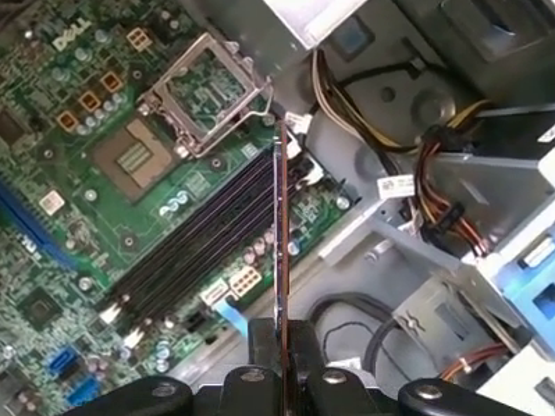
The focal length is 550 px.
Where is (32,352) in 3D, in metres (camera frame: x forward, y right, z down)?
(0.351, -0.158, 0.093)

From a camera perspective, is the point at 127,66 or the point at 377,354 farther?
the point at 377,354

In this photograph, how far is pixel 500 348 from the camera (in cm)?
33.4

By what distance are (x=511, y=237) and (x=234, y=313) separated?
17.8 centimetres

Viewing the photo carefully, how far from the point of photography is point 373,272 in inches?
15.00

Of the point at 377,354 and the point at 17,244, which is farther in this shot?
the point at 377,354

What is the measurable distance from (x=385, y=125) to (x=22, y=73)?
0.774ft

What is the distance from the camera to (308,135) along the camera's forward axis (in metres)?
0.361

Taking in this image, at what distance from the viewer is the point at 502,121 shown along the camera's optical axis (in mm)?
287

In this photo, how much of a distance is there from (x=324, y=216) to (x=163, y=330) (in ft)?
0.418

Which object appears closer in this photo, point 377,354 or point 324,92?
point 324,92

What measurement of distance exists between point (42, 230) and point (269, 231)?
0.465ft

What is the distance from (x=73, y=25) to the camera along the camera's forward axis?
328mm

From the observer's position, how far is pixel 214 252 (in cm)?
35.0

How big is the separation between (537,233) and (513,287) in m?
0.023

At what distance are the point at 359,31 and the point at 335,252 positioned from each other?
146 millimetres

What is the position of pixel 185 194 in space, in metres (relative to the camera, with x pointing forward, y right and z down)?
(0.348, -0.059, -0.009)

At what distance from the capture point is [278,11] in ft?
0.665

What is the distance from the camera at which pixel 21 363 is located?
0.351 metres

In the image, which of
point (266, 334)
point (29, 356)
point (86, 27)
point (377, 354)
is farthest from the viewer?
point (377, 354)

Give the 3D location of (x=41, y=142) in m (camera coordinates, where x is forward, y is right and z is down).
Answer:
(0.335, -0.149, -0.041)

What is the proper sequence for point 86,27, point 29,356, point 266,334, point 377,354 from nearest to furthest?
point 266,334, point 86,27, point 29,356, point 377,354

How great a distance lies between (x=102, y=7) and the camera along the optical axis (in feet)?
1.079
